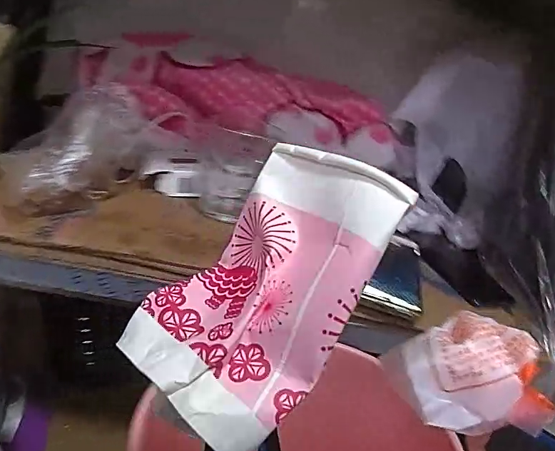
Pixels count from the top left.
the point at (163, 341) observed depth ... 107 millimetres
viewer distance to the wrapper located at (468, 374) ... 143 millimetres
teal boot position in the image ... no teal boot in this image
